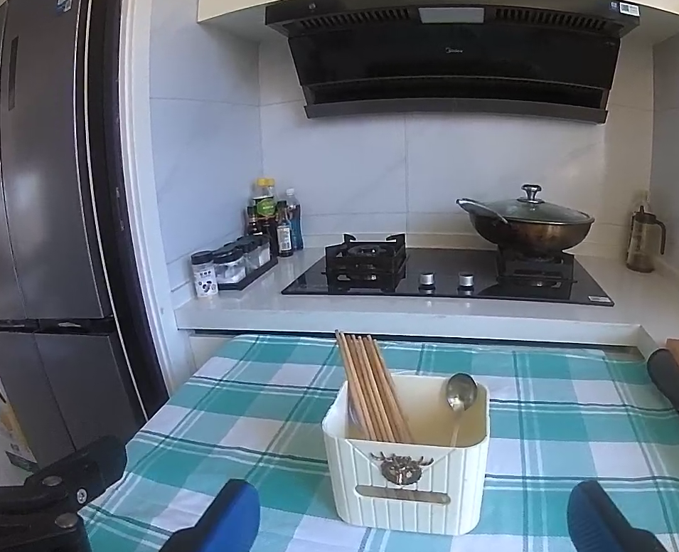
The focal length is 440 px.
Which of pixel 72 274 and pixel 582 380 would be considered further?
pixel 72 274

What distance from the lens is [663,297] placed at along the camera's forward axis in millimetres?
843

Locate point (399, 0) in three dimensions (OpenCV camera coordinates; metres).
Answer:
(0.105, -0.655, 0.872)

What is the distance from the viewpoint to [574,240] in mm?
926

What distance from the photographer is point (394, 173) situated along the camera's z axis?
4.447 ft

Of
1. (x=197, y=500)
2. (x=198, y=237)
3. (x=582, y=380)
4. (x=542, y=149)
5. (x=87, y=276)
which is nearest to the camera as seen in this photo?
(x=197, y=500)

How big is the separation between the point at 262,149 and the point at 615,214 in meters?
1.17

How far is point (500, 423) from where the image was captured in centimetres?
56.8

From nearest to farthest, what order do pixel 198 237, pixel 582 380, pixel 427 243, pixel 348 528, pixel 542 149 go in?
pixel 348 528
pixel 582 380
pixel 198 237
pixel 542 149
pixel 427 243

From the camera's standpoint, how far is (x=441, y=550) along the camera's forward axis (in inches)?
14.62

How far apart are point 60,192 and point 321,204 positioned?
826 millimetres

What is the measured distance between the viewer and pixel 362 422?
0.46 m

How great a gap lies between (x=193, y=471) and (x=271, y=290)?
0.58 m

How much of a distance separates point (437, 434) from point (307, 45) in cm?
107.0

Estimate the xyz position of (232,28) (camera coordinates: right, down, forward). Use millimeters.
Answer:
(-333, -729, 1106)

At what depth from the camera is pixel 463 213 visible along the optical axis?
4.370 feet

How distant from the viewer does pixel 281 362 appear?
0.82 m

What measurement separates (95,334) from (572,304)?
1.17 m

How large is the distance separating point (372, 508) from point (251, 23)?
48.03 inches

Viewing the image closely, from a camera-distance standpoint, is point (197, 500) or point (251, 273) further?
point (251, 273)

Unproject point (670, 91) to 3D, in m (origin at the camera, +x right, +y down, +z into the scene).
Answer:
(0.896, -0.596, 0.910)

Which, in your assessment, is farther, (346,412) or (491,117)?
(491,117)

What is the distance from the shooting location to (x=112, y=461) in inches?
5.51
